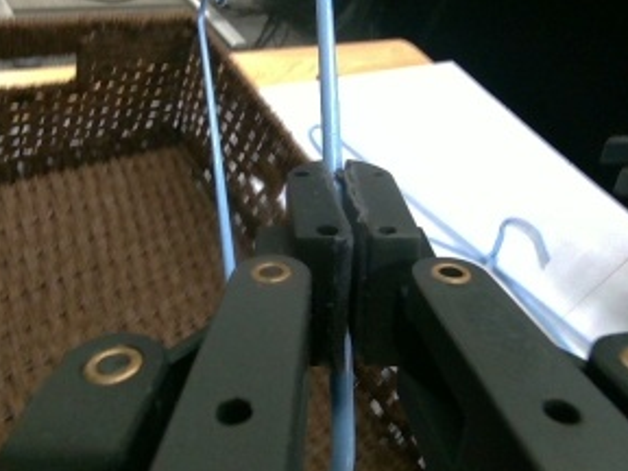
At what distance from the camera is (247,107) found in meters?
0.342

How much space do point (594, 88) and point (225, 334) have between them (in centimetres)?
121.4

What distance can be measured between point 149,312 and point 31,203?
12.2cm

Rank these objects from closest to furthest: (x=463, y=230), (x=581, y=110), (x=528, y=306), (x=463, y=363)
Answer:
(x=463, y=363) → (x=528, y=306) → (x=463, y=230) → (x=581, y=110)

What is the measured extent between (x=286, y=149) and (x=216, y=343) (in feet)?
0.884

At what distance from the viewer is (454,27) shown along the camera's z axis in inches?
51.07

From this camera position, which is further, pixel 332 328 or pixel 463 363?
pixel 332 328

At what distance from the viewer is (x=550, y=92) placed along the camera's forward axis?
112.0 cm

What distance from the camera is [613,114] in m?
1.032

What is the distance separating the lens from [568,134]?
111.0cm

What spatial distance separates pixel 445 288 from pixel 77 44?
0.333 m

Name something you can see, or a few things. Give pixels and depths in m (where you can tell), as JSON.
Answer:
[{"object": "light blue wire hanger", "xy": [328, 81]}, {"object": "brown wicker basket", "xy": [5, 267], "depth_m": 0.303}]

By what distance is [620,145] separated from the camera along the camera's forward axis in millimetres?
464

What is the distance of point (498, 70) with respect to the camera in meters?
1.214

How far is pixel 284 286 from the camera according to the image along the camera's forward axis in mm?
75

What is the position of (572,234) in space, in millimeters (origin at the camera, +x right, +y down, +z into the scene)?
(313, -1, 578)

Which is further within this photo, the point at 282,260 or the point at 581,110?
the point at 581,110

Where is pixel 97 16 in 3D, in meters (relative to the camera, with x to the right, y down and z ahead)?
(-0.147, -0.148, 0.318)
